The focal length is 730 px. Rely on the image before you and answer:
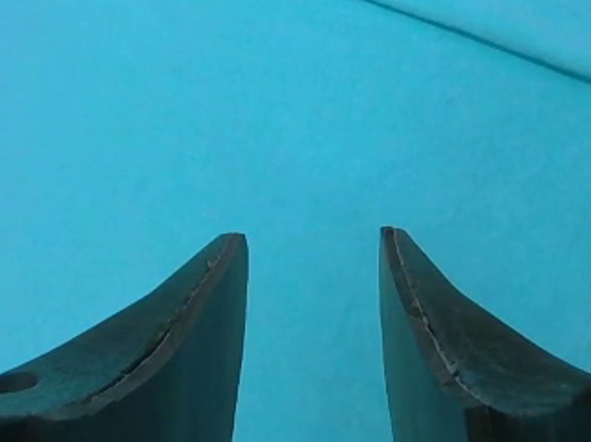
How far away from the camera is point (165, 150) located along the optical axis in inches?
13.97

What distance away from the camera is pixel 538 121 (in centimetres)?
29.4

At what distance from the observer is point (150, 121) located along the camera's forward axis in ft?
1.184

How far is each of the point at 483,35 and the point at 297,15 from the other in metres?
0.092

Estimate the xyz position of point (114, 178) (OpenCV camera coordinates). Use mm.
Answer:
(-89, -22, 362)

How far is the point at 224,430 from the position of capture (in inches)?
4.74

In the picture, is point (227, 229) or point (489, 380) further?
point (227, 229)

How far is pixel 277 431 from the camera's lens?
309mm

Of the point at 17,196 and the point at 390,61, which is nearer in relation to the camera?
the point at 390,61

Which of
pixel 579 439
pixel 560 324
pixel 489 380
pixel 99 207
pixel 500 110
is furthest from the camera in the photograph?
pixel 99 207

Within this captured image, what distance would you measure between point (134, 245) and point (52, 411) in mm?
295

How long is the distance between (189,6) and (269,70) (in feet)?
0.203

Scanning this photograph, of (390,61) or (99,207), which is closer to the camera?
(390,61)

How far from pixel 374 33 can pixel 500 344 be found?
0.262 metres

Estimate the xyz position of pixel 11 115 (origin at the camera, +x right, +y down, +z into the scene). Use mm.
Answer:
(-152, -57, 392)

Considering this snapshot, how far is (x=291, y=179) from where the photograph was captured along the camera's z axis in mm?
329

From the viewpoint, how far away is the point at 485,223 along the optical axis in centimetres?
29.5

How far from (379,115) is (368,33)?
0.136 feet

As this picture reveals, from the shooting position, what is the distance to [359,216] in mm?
314

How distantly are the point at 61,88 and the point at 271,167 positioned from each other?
0.132 meters

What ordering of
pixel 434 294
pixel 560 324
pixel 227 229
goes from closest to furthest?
pixel 434 294, pixel 560 324, pixel 227 229

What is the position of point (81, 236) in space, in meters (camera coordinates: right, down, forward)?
(-0.104, 0.007, 0.361)

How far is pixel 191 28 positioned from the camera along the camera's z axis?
0.364 metres
